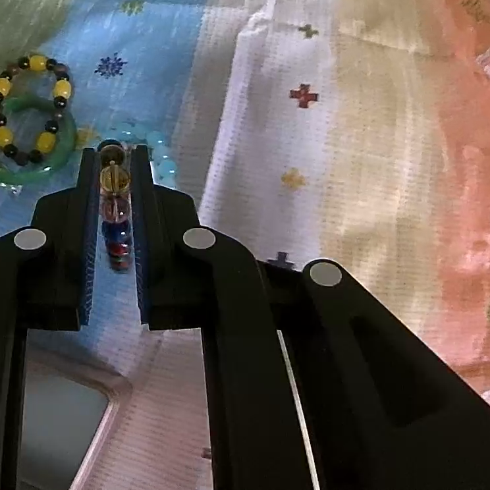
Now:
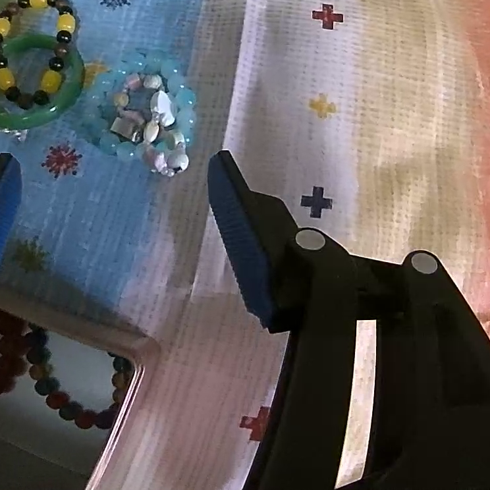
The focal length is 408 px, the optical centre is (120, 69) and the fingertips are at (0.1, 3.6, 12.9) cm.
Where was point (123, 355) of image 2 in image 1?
[99, 389]
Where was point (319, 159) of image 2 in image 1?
[286, 228]
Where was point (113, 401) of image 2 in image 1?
[87, 431]
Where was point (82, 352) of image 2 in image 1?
[61, 386]
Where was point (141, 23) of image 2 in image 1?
[131, 94]
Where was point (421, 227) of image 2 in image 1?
[378, 290]
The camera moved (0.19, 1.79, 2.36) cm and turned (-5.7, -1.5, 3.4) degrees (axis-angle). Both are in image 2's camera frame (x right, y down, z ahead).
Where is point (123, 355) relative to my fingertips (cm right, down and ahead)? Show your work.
Same point in image 1: (99, 389)
Lens distortion: too large to triangulate
Depth ≈ 11.6 cm
Right of the camera ≈ 0.1 cm
Down from the camera ≈ 9.9 cm
Offset = (right, down, depth) − fingertips = (0.1, 9.9, 11.6) − (0.1, 3.6, 12.9) = (0.0, 6.3, -1.3) cm
Would closing now pinch that exact spot? no
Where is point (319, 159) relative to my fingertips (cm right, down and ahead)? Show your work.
Same point in image 1: (286, 228)
Lens distortion: large, but it mostly cancels out here
With the camera's turn undone = (286, 228) rotated by (5.7, 1.5, -3.4) degrees = (301, 174)
Parallax in x = 301 − 319 = -18 px
Pixels from centre = 301 − 120 = 181 px
Depth = (focal length × move right − pixels from centre × move ahead) / parallax = (408 × 0.19 − 181 × 2.36) / (-18) = (77.52 − 427.16) / (-18) = -349.64 / (-18) = 19.4 cm
Right of the camera ≈ 10.5 cm
Down from the camera ≈ 4.7 cm
Offset = (right, down, depth) − fingertips = (10.5, 4.7, 19.4) − (0.1, 3.6, 12.9) = (10.4, 1.1, 6.5) cm
Would closing now pinch that exact spot? no
